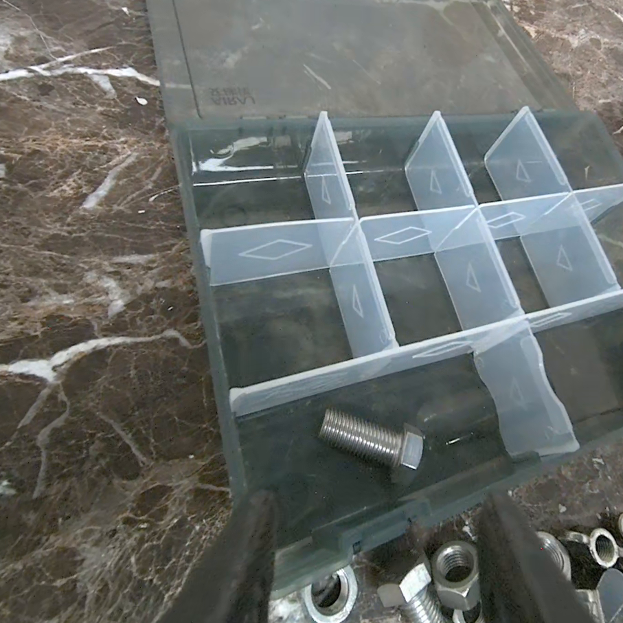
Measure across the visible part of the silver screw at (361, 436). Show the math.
Real size ≈ 5.0 cm
Edge pixels: (321, 424), (422, 455)
Size in the image = √((422 - 321)² + (455 - 424)²) = 106 px
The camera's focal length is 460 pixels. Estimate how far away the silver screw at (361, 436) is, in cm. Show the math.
Depth = focal length · real size / size in the image = 460 · 5.0 / 106 = 21.7 cm
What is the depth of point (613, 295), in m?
0.259
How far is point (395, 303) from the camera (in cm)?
27.9
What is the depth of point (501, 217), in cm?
28.7
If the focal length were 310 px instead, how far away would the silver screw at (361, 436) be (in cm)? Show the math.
Depth = focal length · real size / size in the image = 310 · 5.0 / 106 = 14.6 cm
